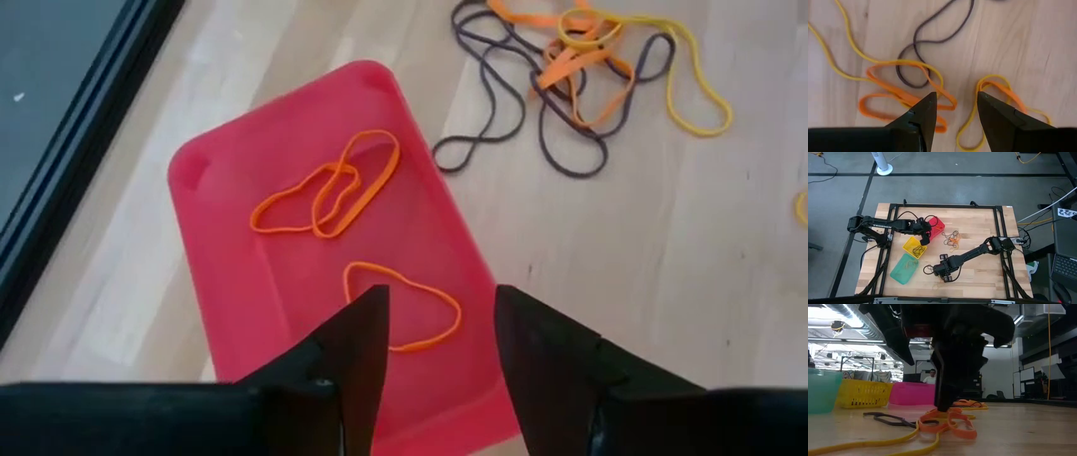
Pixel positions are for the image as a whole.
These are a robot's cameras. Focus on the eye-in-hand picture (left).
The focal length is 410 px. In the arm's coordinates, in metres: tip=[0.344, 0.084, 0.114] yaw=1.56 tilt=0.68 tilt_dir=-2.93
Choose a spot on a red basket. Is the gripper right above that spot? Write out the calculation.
Red basket: at (317, 255)
Where the gripper would land: (465, 334)
Offset right in the image ≈ -0.089 m
Offset up in the image ≈ 0.049 m
Image right, in the arm's axes = (cos(yaw), sin(yaw)) = (cos(1.56), sin(1.56)) = (0.011, 1.000)
Image up, in the arm's axes = (-sin(yaw), cos(yaw)) = (-1.000, 0.011)
Move = offset right × image right + offset up × image up = -0.089 × (0.011, 1.000) + 0.049 × (-1.000, 0.011) = (-0.050, -0.088) m
New position = tip + move = (0.344, 0.084) + (-0.050, -0.088) = (0.294, -0.004) m
Distance to move = √((-0.050)² + (-0.088)²) = 0.101 m
Lined up (within 0.02 m)? 0.101 ≥ 0.02, so no
